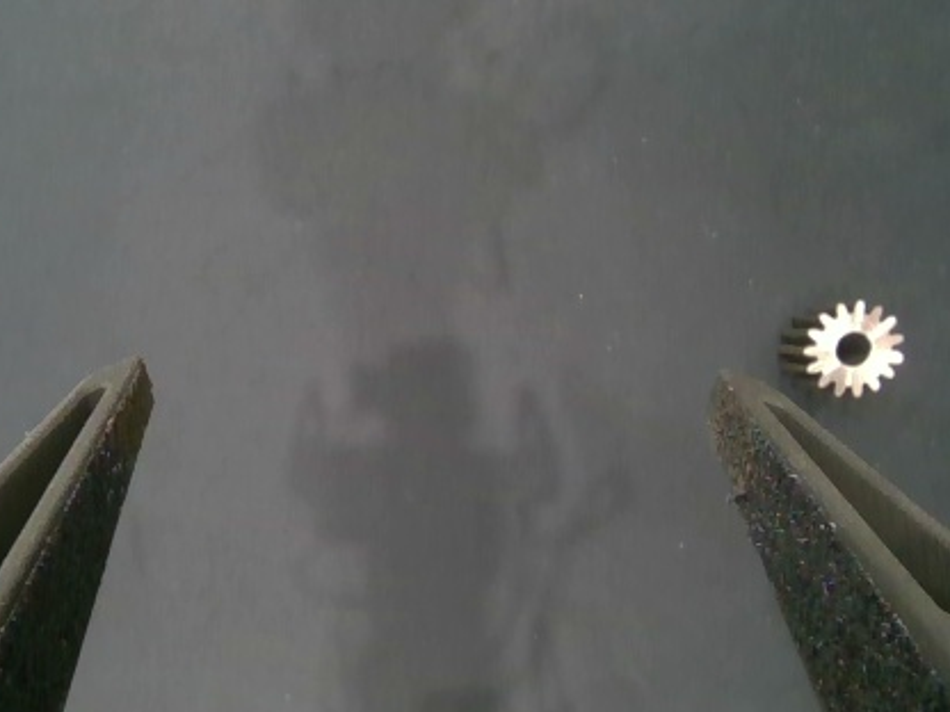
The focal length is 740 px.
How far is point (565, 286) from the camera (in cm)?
35.7
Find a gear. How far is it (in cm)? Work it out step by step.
Location: (841, 345)
Edge pixels: (842, 304), (842, 393)
Span in the image = 393 - 304 = 89 px
Real span: about 3.9 cm
Depth = focal length * real span / span in the image = 740 * 3.9 / 89 = 32.4 cm
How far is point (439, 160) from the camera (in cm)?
35.5
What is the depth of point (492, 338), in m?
0.364
